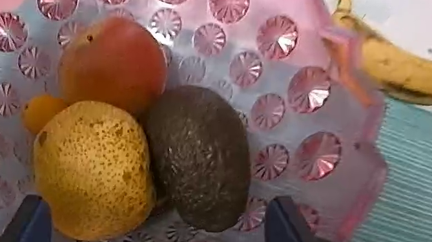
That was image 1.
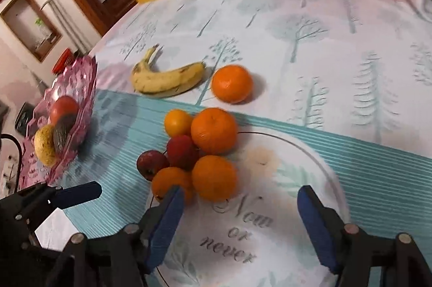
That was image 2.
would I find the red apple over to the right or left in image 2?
left
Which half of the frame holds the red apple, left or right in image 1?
left
